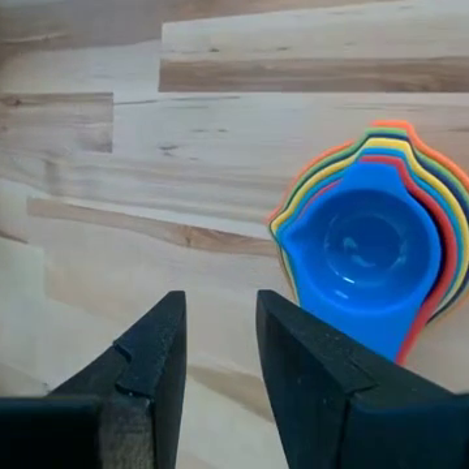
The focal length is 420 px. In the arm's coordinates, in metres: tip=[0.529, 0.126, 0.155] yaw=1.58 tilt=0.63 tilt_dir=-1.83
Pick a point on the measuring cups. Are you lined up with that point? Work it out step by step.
Measuring cups: at (379, 254)
Where the gripper would land, going straight down: (330, 244)
Error right in the image ≈ 0.019 m
Error up in the image ≈ -0.002 m
Image right, in the arm's axes = (cos(yaw), sin(yaw)) = (cos(1.58), sin(1.58)) = (-0.009, 1.000)
Image up, in the arm's axes = (-sin(yaw), cos(yaw)) = (-1.000, -0.009)
Move = error right × image right + error up × image up = 0.019 × (-0.009, 1.000) + (-0.002) × (-1.000, -0.009) = (0.002, 0.019) m
Target = tip + move = (0.529, 0.126) + (0.002, 0.019) = (0.531, 0.145) m
Distance to move = √(0.002² + 0.019²) = 0.019 m
Lined up (within 0.02 m)? 0.019 < 0.02, so yes
